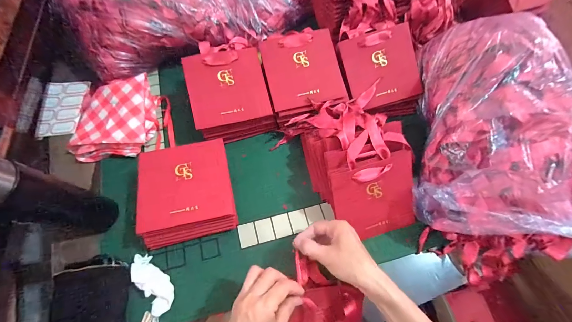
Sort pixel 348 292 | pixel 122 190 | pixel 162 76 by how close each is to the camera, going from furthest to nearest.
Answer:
1. pixel 162 76
2. pixel 122 190
3. pixel 348 292

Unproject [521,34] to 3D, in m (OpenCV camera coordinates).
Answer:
(0.370, -0.199, 0.406)

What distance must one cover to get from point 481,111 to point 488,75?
0.057 m

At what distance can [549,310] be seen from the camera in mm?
622

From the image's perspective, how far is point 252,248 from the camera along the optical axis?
0.443 m

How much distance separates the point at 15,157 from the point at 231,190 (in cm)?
31.6

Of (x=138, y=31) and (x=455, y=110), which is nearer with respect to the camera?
(x=455, y=110)

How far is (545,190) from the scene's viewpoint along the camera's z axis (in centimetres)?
32.1

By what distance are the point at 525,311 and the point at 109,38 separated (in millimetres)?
1152

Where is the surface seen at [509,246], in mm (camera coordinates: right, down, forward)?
(358, 136, 412)

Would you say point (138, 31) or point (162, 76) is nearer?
point (138, 31)

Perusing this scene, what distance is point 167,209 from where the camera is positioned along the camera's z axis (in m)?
0.394

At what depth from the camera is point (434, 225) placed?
0.402m

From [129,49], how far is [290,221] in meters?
0.464

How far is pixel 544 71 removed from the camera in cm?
38.4

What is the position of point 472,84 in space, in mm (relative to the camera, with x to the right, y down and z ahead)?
(296, -121, 409)

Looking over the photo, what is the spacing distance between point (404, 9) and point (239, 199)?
554mm

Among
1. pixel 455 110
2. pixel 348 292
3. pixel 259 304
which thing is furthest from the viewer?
pixel 455 110

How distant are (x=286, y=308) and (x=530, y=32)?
0.552 meters

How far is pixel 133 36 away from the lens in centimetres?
49.6

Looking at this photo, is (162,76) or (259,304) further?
(162,76)

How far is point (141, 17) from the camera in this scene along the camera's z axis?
48.9 centimetres

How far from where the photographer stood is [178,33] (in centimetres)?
52.8
